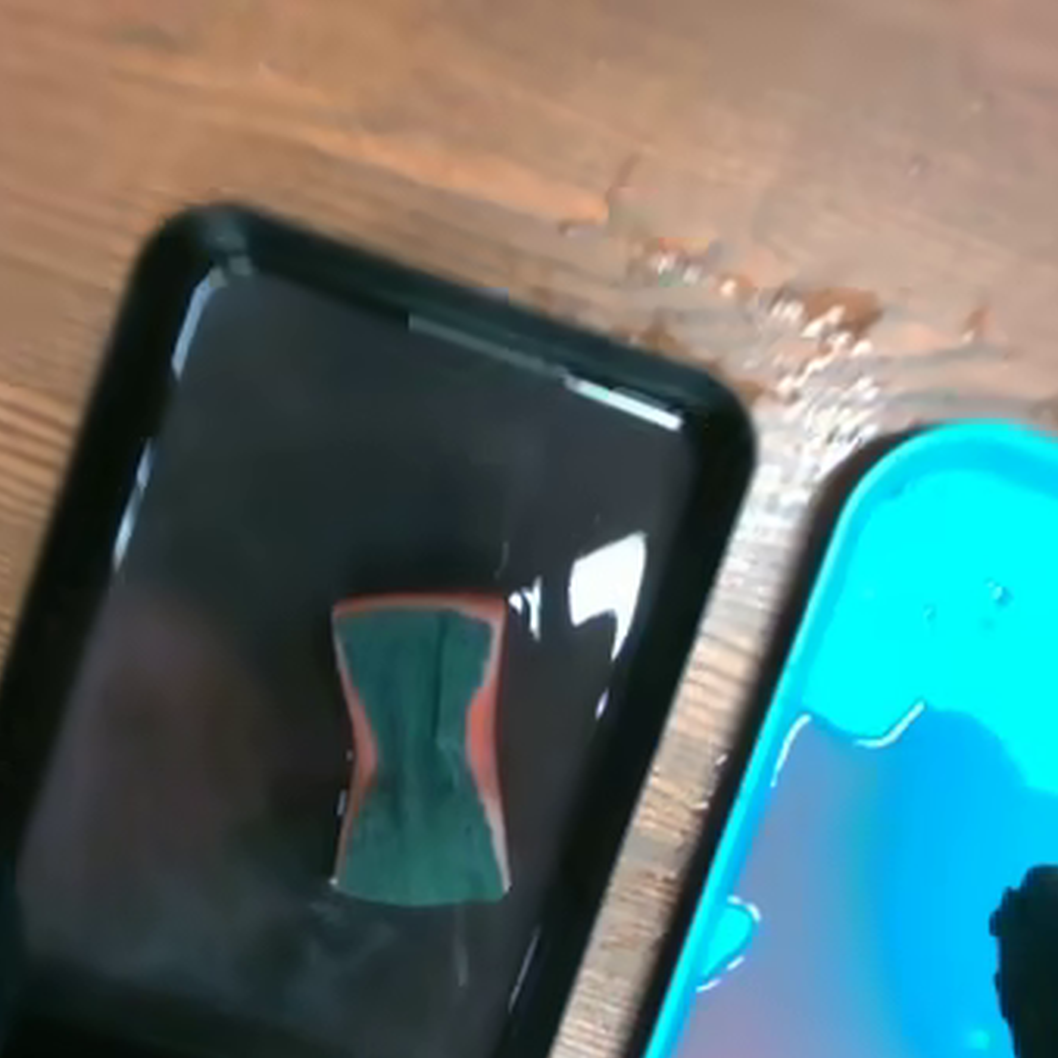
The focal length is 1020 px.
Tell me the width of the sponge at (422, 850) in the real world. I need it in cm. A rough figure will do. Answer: ~4cm
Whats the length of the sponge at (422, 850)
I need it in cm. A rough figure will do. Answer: ~9cm
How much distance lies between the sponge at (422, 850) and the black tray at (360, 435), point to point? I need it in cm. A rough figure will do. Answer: ~13cm
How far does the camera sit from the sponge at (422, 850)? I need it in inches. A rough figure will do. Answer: ~12in
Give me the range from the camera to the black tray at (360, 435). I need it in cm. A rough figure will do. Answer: ~32cm
